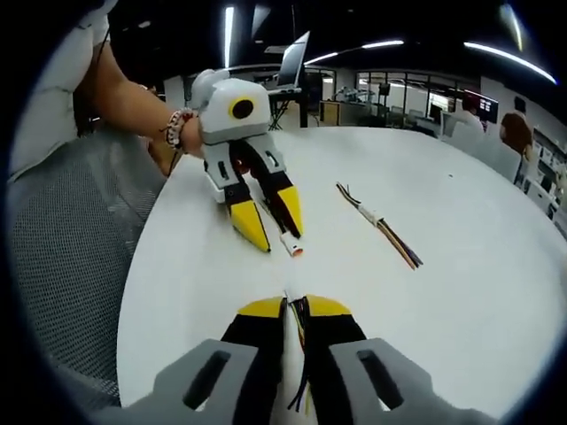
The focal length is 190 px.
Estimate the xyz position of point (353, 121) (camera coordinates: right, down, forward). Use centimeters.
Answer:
(175.3, -260.8, 452.8)

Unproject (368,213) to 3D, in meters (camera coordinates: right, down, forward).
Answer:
(0.087, -0.002, 0.197)

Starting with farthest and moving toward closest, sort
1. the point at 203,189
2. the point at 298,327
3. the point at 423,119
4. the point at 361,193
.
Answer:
the point at 423,119
the point at 203,189
the point at 361,193
the point at 298,327

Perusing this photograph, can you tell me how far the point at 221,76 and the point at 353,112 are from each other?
5.320m

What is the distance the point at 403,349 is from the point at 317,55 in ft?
23.106

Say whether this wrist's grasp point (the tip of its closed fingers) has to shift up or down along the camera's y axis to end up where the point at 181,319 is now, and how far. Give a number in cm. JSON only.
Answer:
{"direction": "down", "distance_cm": 2.4}

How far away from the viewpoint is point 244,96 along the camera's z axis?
0.497 ft

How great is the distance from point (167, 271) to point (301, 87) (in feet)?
2.407

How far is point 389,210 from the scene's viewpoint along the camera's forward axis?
8.38 inches

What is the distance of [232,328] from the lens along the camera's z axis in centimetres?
7.0

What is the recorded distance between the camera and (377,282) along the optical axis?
13.4 cm

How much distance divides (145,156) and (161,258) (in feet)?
0.854

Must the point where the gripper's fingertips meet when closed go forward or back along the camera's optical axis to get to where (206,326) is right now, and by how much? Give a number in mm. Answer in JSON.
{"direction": "back", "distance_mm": 19}

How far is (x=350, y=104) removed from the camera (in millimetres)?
4245

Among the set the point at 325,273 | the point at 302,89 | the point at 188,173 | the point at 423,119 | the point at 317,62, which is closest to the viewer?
the point at 325,273

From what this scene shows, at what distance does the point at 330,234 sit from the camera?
0.184 metres

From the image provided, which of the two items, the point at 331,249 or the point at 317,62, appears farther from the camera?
the point at 317,62

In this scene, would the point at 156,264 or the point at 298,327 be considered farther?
the point at 156,264

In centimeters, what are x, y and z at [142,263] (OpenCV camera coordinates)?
(-15.8, 5.1, 15.1)

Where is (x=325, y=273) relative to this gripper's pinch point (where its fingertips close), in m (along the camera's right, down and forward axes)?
(0.018, -0.008, 0.019)

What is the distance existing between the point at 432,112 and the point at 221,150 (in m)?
5.219

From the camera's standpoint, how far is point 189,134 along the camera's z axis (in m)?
0.201

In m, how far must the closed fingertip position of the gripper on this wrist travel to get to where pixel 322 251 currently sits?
0.049

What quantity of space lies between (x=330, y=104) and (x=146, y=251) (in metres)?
5.501

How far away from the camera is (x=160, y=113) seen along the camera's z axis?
8.03 inches

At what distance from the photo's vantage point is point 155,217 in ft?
0.716

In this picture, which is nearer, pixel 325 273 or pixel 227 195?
pixel 325 273
